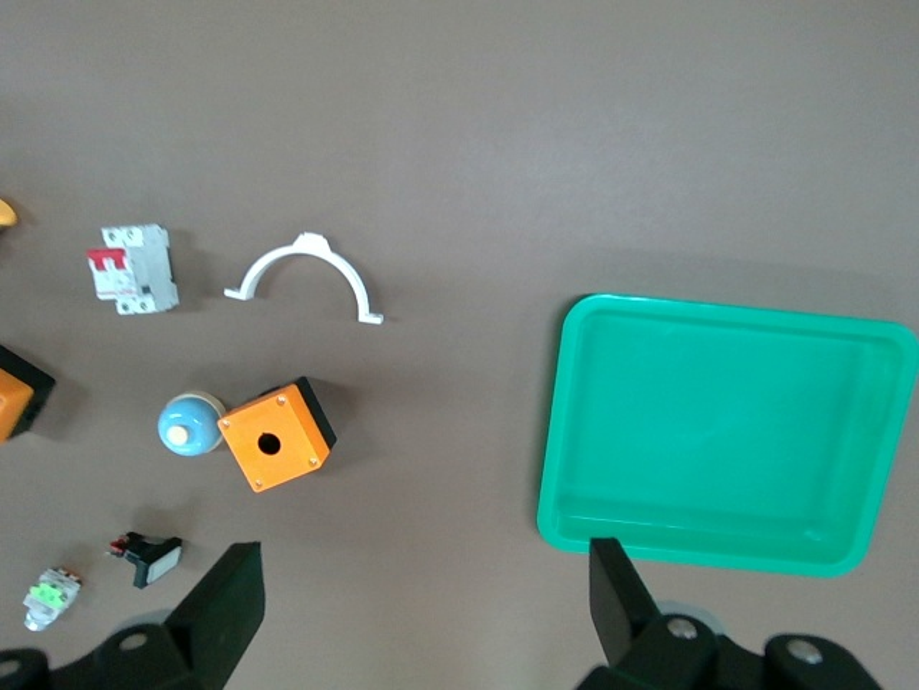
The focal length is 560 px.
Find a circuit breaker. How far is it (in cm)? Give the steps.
Location: (132, 273)
Edge pixels: (124, 227), (138, 314)
Apparent size = √((138 - 124)² + (314 - 227)²) = 88 px
Physical size ≈ 7.8 cm
Distance = focal length · physical size / apparent size = 560 · 7.8 / 88 = 49.6 cm
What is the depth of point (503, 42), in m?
0.48
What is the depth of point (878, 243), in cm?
51.2
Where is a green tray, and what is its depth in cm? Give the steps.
Location: (725, 437)
Edge pixels: (550, 418), (893, 453)
Apparent size = √((893 - 550)² + (453 - 418)²) = 345 px
Physical size ≈ 32.7 cm
Distance = focal length · physical size / apparent size = 560 · 32.7 / 345 = 53.1 cm
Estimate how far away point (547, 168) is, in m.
0.51
